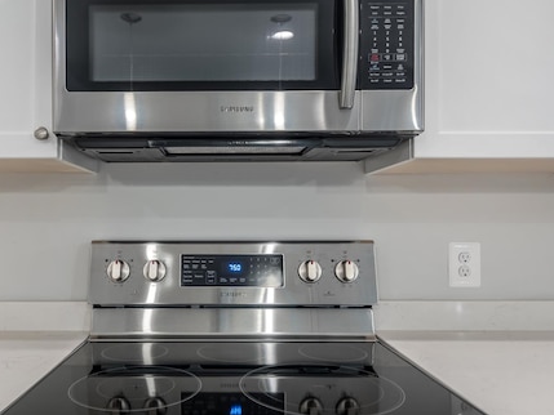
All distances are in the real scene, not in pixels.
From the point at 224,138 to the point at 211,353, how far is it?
48cm

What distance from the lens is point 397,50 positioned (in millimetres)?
1059

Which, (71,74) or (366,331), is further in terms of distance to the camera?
(366,331)

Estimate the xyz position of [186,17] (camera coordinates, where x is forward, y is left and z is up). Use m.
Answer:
(1.04, 0.18, 0.37)

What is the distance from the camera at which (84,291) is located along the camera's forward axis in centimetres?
134

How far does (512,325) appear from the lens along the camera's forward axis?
4.58 ft

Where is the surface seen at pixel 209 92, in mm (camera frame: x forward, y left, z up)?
(1033, 132, 224)

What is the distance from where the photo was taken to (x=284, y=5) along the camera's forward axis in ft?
3.42

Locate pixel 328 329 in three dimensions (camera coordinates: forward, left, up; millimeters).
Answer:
(1321, -129, -308)

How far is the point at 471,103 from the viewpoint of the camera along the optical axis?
43.9 inches

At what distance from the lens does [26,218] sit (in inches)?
53.1

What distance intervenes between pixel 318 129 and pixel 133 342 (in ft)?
2.27

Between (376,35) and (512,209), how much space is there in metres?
0.67

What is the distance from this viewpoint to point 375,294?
4.40 feet

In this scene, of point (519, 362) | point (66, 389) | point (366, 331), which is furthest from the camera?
point (366, 331)

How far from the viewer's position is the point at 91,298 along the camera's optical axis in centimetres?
129

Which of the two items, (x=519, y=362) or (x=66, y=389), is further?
(x=519, y=362)

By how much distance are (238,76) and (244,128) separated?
0.33 feet

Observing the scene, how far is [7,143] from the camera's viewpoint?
1.04 meters

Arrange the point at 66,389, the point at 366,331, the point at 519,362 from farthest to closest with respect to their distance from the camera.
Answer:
the point at 366,331 → the point at 519,362 → the point at 66,389

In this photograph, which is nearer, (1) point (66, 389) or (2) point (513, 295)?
(1) point (66, 389)

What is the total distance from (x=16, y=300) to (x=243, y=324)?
1.99 ft

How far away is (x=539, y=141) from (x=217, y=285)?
0.78 meters
